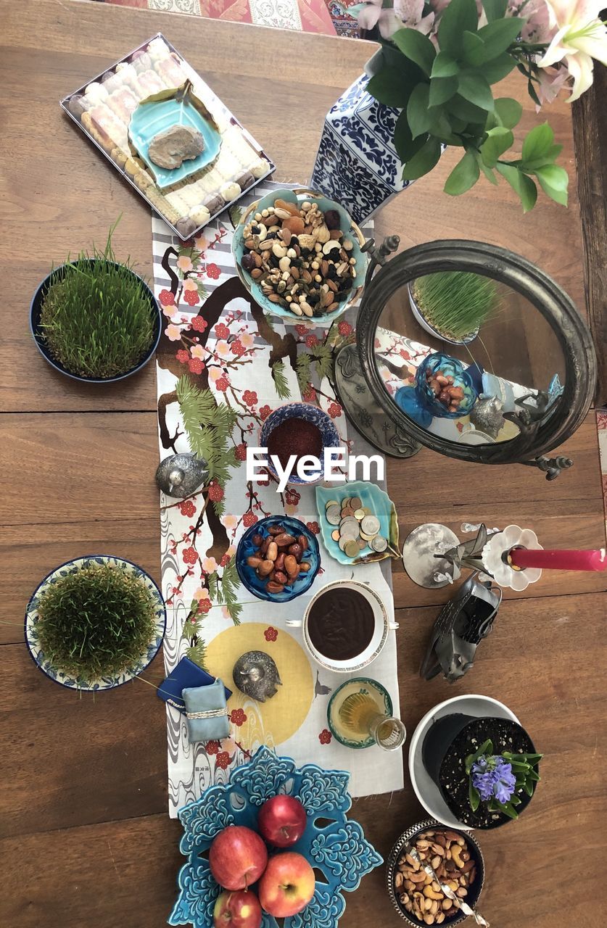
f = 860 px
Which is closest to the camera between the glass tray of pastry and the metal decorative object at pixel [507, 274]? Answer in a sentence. Pretty sure it's the metal decorative object.
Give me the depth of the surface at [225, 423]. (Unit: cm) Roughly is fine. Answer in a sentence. It's 112 cm away.
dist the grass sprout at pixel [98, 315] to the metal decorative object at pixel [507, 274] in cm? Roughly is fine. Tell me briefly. Roughly 48 cm.
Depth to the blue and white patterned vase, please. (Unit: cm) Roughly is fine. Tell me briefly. Depth: 102 cm.
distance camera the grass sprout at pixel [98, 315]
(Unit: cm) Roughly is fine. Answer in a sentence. That's 104 cm.
